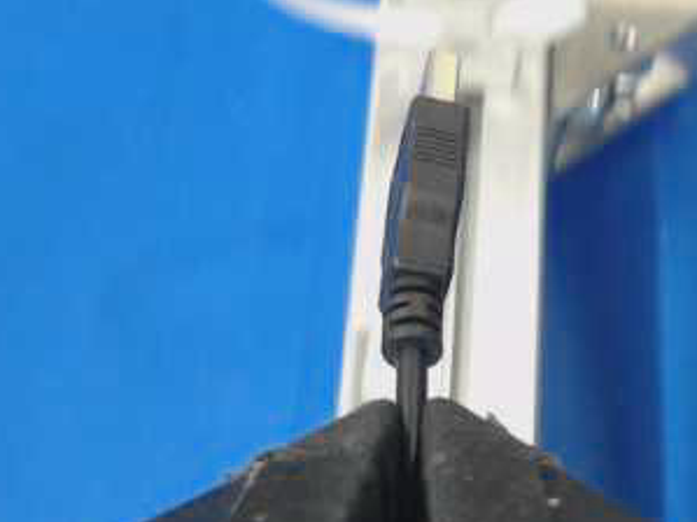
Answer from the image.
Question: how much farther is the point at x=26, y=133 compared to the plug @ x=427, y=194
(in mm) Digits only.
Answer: 115

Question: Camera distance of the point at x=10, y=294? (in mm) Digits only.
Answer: 266

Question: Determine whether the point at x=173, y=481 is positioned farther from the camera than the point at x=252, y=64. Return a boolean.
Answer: false

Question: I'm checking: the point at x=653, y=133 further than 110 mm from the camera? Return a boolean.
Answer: true

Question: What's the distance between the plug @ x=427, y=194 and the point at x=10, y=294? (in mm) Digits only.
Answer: 117

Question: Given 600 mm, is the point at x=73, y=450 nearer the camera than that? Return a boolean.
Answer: true

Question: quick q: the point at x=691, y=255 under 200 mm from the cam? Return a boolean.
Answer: false

